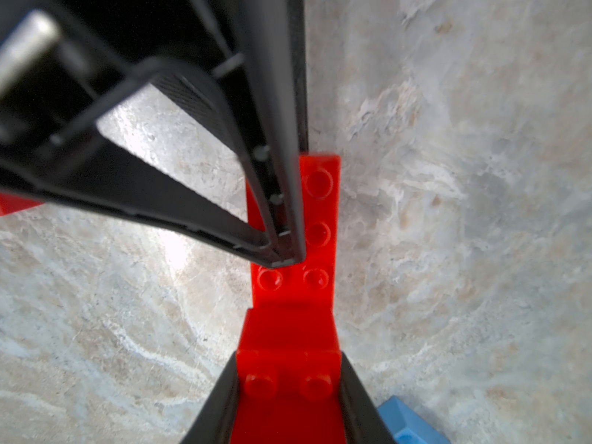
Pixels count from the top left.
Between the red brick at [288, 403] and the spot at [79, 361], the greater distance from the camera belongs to the spot at [79, 361].
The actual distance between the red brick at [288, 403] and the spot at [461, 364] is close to fourteen centimetres.
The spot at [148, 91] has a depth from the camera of eleven centimetres.
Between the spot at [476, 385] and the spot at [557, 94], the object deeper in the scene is the spot at [476, 385].
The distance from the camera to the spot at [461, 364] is sixteen centimetres.
